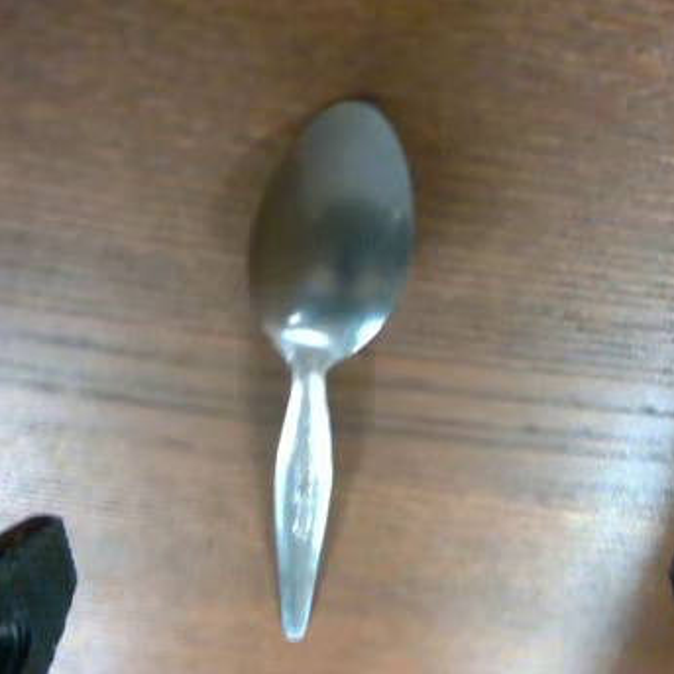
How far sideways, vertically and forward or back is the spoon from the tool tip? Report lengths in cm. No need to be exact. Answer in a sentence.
The arm brings its fingertips to the spoon by translating the gripper 1 centimetre left, 4 centimetres up and 3 centimetres forward.

